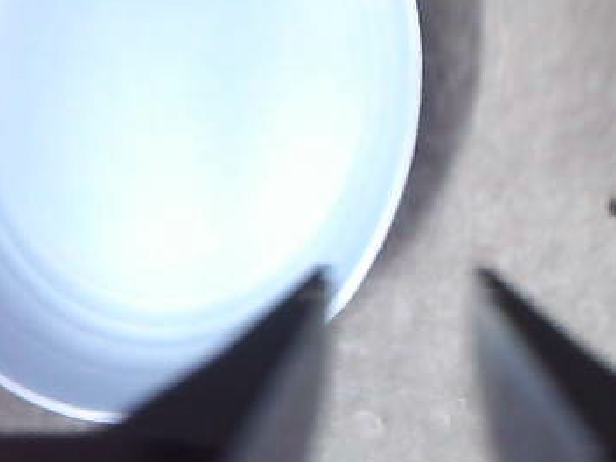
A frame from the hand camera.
Q: In the wrist image, what vertical offset does the plate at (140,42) have from the end effector's pointing axis?
A: up: 0.6 cm
Q: What side-to-side motion aligns the claw with the plate?
[A] left: 8.6 cm [B] right: 8.6 cm
A: [A]
Q: How much further along its pointing direction must the tool tip go to reach the level of the plate?
[A] 25.3 cm [B] 14.8 cm
A: [B]
